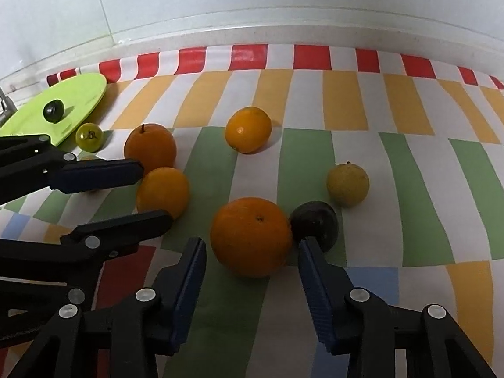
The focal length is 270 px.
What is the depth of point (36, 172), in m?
0.113
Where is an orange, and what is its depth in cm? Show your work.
Pixel: (251, 234)
Endpoints: (210, 237), (291, 237)
Size in pixels = 291 - 210 = 81 px
True size ≈ 3.7 cm
Depth = focal length * true size / size in pixels = 270 * 3.7 / 81 = 12.3 cm
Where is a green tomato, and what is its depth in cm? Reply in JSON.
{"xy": [88, 137], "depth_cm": 21.0}
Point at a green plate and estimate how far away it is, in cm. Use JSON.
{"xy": [80, 94], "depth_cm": 30.6}
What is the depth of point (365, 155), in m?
0.185
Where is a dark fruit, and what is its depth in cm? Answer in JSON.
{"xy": [314, 218], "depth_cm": 13.1}
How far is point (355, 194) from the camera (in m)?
0.145
